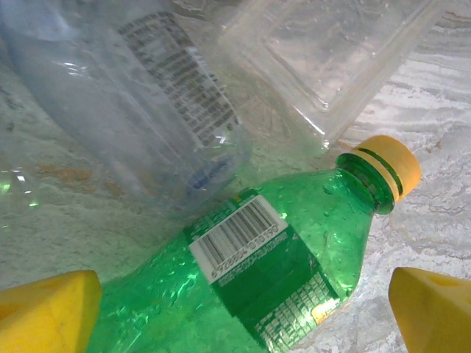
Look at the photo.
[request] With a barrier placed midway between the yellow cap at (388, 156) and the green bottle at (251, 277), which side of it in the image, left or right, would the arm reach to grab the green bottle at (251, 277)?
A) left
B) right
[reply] A
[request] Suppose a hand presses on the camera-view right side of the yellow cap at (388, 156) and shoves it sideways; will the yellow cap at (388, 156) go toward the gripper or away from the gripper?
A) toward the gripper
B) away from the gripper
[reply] A
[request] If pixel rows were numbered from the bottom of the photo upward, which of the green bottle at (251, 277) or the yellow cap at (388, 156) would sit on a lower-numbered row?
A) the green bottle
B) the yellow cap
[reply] A
